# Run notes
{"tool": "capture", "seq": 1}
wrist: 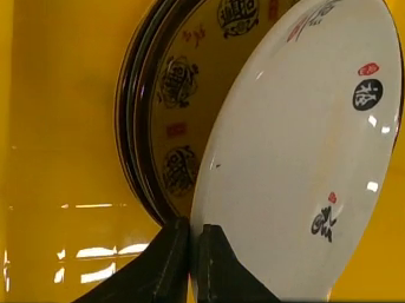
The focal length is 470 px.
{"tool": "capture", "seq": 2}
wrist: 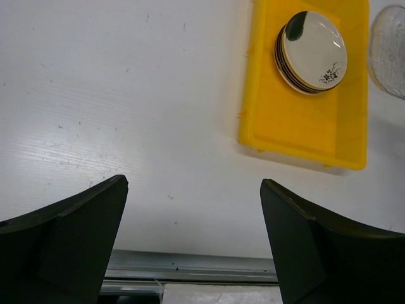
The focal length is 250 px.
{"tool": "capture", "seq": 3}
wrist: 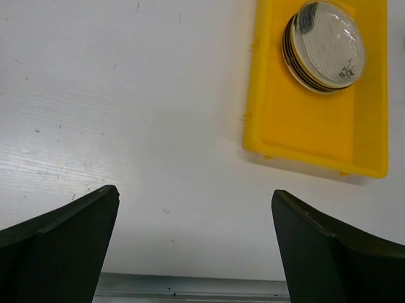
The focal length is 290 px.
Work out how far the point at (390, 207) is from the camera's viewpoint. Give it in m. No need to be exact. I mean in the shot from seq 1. 0.28m
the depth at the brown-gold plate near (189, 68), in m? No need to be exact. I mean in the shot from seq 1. 0.20m
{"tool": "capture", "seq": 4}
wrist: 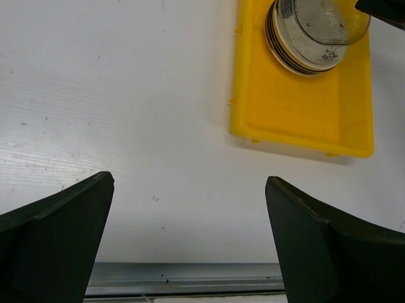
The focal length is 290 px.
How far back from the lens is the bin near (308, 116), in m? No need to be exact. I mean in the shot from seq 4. 0.50m
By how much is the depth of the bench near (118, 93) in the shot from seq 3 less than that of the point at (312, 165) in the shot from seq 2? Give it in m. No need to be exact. 0.09m
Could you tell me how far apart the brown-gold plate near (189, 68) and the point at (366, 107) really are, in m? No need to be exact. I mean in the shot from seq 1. 0.09m
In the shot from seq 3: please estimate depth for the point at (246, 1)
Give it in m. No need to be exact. 0.49m
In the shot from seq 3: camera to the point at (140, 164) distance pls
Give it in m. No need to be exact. 0.39m
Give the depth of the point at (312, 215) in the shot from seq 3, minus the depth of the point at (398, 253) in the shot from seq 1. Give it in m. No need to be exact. -0.17m
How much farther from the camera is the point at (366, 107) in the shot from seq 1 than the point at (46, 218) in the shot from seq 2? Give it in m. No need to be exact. 0.14m
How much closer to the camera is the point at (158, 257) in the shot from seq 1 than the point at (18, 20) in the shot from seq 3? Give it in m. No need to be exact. 0.26m
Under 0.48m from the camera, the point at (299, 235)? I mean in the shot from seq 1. yes
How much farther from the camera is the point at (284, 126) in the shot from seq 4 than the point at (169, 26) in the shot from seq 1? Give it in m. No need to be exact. 0.29m
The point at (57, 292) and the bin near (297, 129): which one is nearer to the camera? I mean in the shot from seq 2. the point at (57, 292)
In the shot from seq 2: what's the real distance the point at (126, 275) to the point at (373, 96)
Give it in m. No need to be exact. 0.62m
